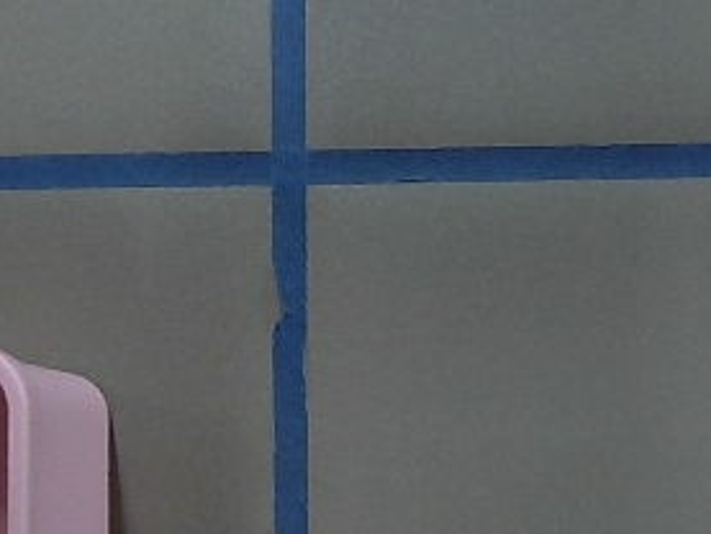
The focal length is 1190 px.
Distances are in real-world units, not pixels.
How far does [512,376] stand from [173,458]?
0.337 ft

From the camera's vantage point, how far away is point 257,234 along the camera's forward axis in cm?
35.1

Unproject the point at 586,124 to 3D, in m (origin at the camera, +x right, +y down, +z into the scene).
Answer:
(0.067, -0.041, 0.349)

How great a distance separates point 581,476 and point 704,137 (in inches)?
4.13

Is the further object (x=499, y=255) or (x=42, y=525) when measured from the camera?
(x=499, y=255)

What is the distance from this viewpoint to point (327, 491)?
346 millimetres

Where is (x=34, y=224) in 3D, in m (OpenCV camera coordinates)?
(-0.095, -0.012, 0.355)

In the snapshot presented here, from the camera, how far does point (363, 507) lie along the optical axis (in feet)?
1.132

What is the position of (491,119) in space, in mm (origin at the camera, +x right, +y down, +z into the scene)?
(40, -43, 350)

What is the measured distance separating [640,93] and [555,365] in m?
0.083

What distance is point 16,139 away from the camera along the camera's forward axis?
1.170 ft

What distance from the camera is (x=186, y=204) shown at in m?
0.353

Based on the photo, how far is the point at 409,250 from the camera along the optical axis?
1.145ft

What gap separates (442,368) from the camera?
0.346 m

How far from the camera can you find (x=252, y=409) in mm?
348

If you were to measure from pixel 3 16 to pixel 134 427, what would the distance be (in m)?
0.128

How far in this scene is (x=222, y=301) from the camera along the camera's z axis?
35.1 centimetres

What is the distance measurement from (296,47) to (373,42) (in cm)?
2.3

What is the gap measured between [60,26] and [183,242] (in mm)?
74

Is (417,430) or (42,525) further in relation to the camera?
(417,430)
